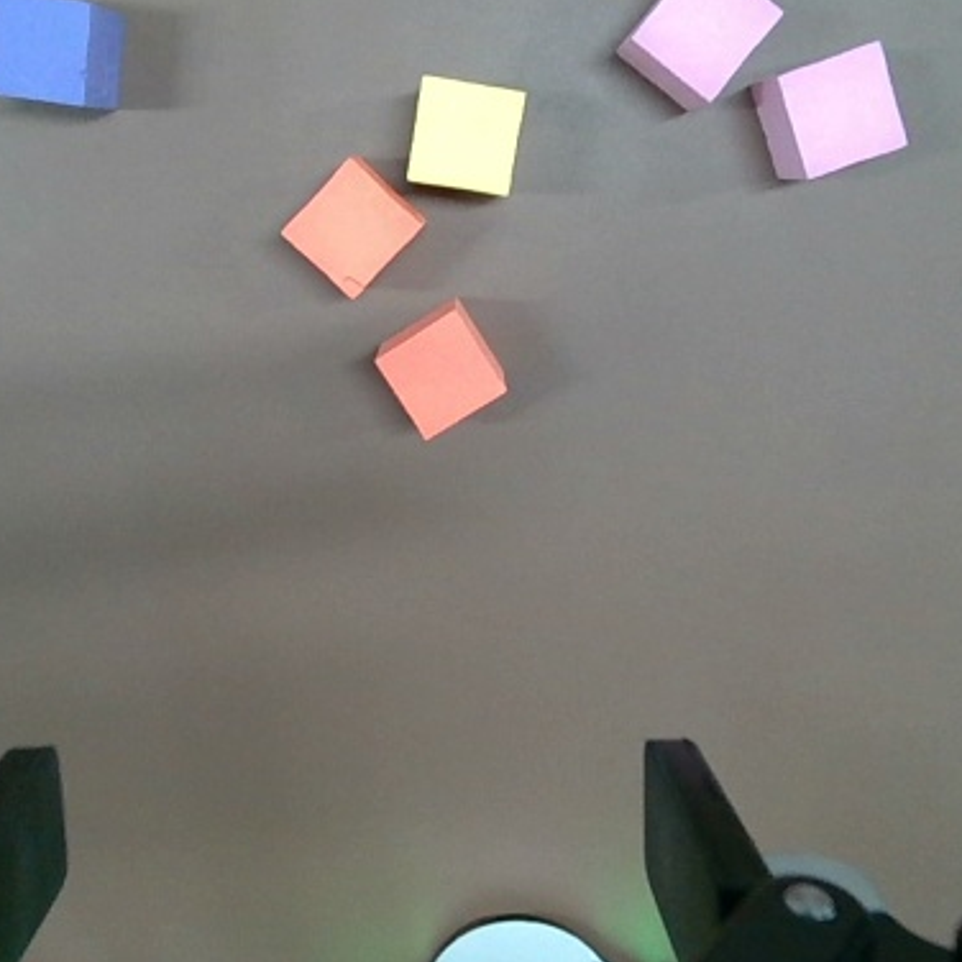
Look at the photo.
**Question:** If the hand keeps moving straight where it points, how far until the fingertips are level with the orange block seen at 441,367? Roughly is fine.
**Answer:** 17 inches forward.

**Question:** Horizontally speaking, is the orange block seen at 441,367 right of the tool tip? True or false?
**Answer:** true

